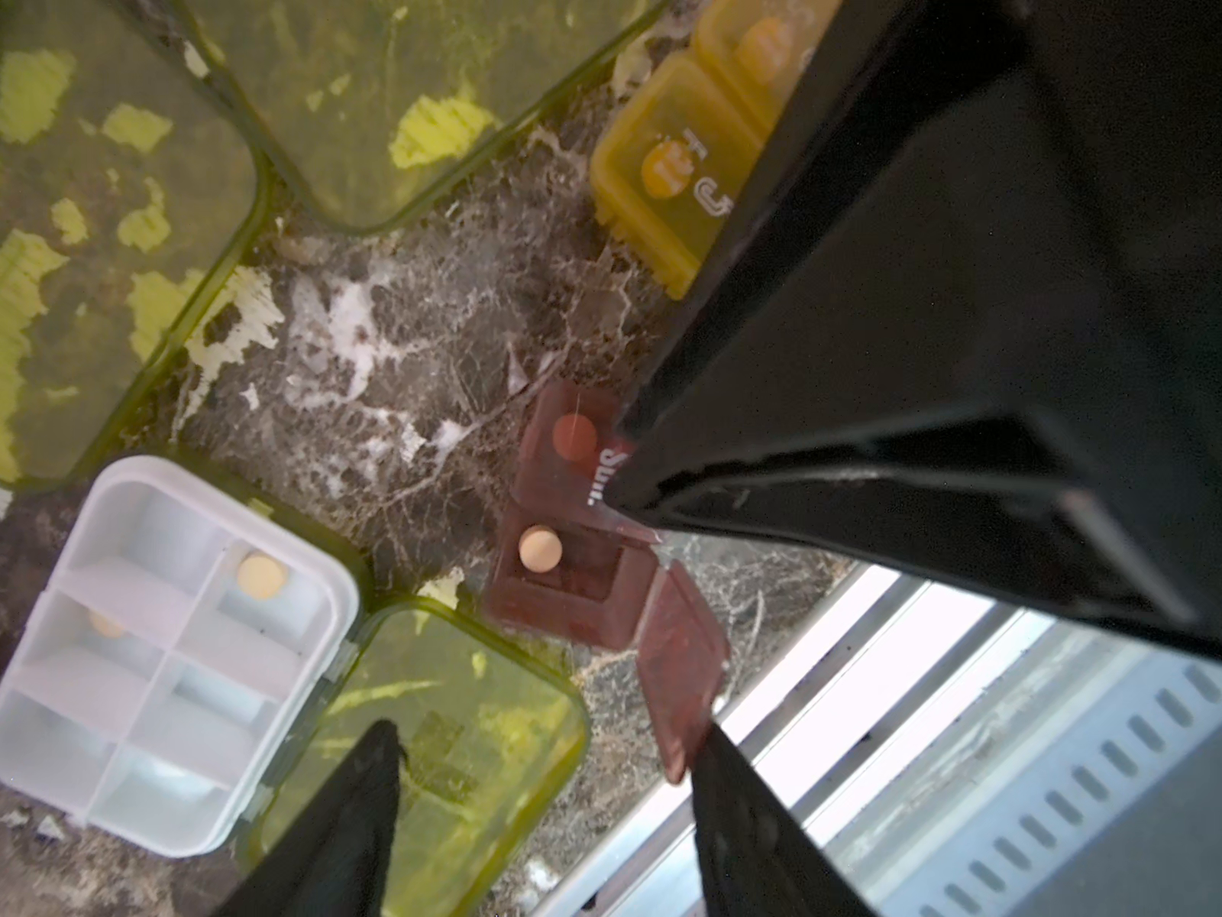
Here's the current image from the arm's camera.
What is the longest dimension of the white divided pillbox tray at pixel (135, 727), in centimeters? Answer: Best guess, 9.2 centimeters.
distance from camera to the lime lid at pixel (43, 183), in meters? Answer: Close to 0.117 meters.
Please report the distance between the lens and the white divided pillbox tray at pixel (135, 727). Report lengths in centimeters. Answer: About 12.5 centimeters from the camera.
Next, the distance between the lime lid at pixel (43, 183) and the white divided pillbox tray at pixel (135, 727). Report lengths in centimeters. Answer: Straight line: 12.2 centimeters.
